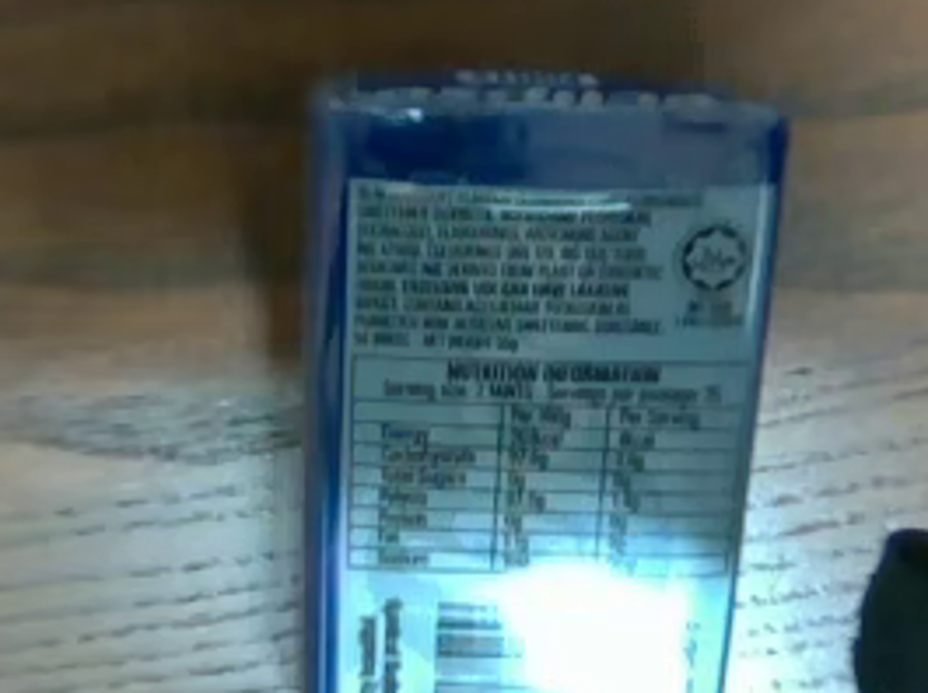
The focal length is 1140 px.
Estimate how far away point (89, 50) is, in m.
0.111
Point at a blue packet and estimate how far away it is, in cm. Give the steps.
Position in the image: (544, 204)
Endpoints: (309, 439), (747, 451)
Size in pixels = √((747 − 309)² + (451 − 439)²) = 438 px
Actual size ≈ 3.7 cm
Distance from the camera = focal length × actual size / size in pixels = 1140 × 3.7 / 438 = 9.6 cm
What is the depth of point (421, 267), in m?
0.092
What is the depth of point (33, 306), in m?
0.117
